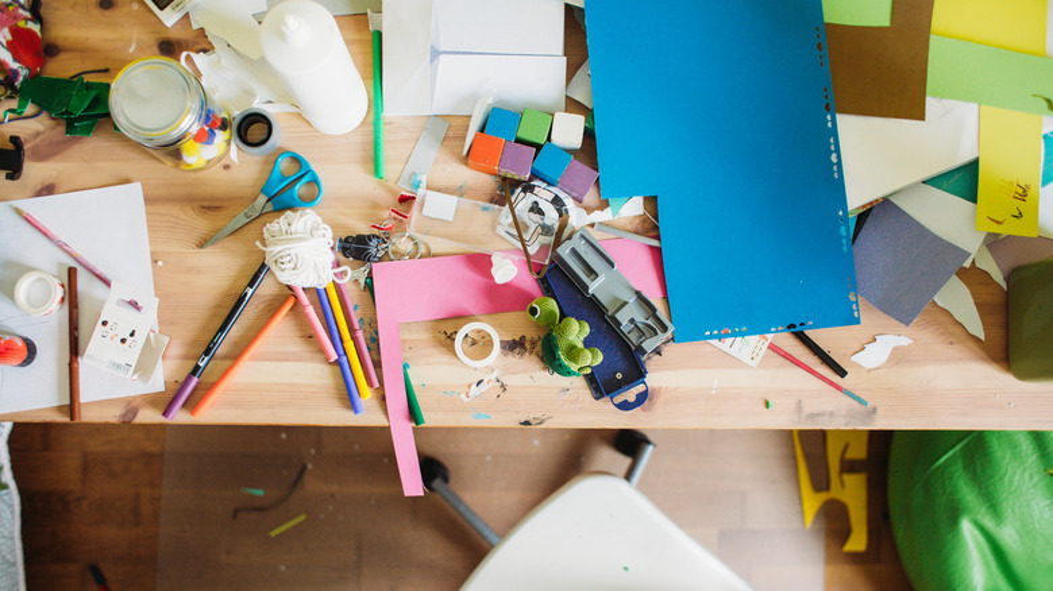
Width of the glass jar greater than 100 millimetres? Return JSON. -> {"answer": false}
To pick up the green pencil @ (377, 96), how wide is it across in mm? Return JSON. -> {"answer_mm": 9}
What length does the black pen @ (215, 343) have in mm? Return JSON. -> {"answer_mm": 171}
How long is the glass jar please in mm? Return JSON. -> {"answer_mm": 120}
